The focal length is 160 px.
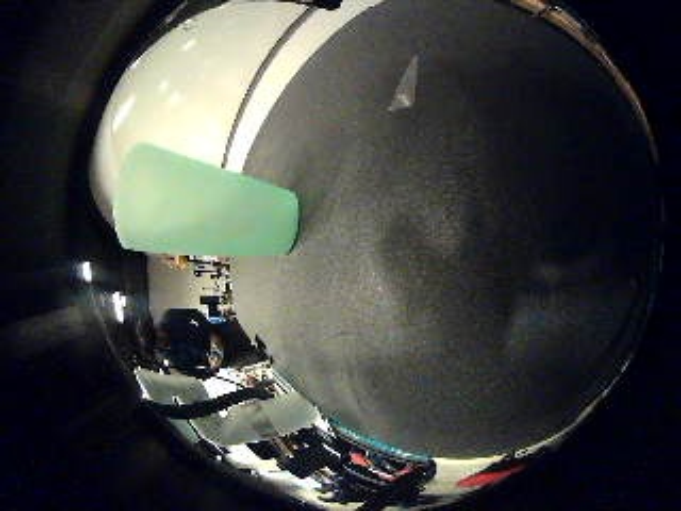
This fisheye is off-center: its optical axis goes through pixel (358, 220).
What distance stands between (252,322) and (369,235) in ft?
1.196

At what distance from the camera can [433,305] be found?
6.8 cm

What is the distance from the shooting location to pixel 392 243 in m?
0.088

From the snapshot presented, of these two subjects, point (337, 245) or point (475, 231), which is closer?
point (475, 231)

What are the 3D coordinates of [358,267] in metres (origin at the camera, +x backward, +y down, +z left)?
(-0.100, 0.032, 0.009)

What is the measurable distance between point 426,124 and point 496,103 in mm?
44

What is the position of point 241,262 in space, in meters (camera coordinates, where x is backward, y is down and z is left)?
(-0.344, 0.122, 0.352)

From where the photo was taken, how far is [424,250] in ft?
0.252

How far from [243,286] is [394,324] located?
42.4 cm

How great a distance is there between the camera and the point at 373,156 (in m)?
0.109

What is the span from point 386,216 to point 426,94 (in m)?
0.088

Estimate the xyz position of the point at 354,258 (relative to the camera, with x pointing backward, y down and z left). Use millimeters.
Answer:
(-104, 27, 12)

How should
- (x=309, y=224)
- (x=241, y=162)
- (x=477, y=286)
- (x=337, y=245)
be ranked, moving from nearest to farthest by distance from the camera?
(x=477, y=286), (x=337, y=245), (x=309, y=224), (x=241, y=162)

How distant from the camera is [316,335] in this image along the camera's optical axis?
11.5 centimetres

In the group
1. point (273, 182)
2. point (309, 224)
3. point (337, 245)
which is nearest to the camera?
point (337, 245)

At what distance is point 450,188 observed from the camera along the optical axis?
0.242 ft

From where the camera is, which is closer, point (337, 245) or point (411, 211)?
point (411, 211)

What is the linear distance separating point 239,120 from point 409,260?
1.069 m

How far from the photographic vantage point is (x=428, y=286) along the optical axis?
72mm

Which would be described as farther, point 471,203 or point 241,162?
point 241,162

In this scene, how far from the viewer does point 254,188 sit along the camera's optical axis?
122mm

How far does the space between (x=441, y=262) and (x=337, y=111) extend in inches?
7.03

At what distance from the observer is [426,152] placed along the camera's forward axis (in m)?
0.085
